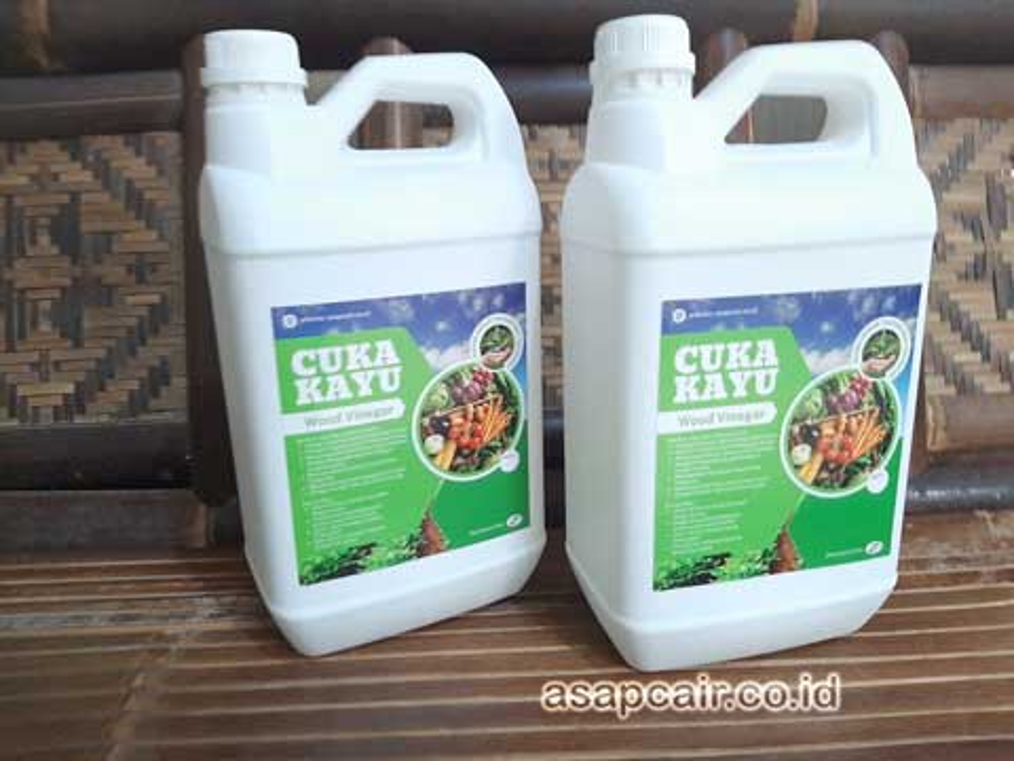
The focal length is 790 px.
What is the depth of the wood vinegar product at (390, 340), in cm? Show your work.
Edges: (367, 58), (374, 643)
True size ≈ 32.1 cm
Apparent size = √((374 - 367)² + (643 - 58)²) = 585 px
Distance = focal length × true size / apparent size = 790 × 32.1 / 585 = 43.3 cm
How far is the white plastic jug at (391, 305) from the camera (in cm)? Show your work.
Edges: (367, 57), (375, 641)
True size ≈ 32.1 cm
Apparent size = √((375 - 367)² + (641 - 57)²) = 584 px
Distance = focal length × true size / apparent size = 790 × 32.1 / 584 = 43.4 cm
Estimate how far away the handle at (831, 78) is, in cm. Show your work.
Edges: (695, 106), (909, 108)
True size ≈ 10.3 cm
Apparent size = √((909 - 695)² + (108 - 106)²) = 214 px
Distance = focal length × true size / apparent size = 790 × 10.3 / 214 = 38.0 cm
